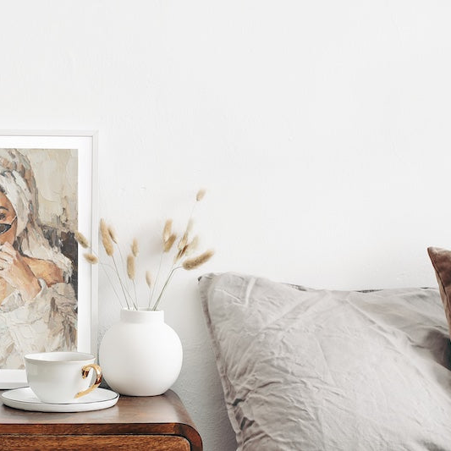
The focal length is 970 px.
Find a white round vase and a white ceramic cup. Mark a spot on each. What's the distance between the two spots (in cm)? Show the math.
White round vase: at (140, 354), depth ~ 139.3 cm
White ceramic cup: at (62, 376), depth ~ 130.4 cm
Offset in the image plane ~ 10.4 cm
Depth offset = 139.3 - 130.4 = 8.9 cm
Straight-line distance = sqrt(offset in the image plane**2 + depth offset**2) = sqrt(10.4**2 + 8.9**2) = 13.7 cm
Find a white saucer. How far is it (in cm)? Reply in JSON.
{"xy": [74, 406], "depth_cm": 130.8}
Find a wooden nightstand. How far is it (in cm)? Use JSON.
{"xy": [37, 426], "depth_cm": 124.2}
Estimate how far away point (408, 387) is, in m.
1.30
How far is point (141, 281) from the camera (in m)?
1.52
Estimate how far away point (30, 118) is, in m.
1.51
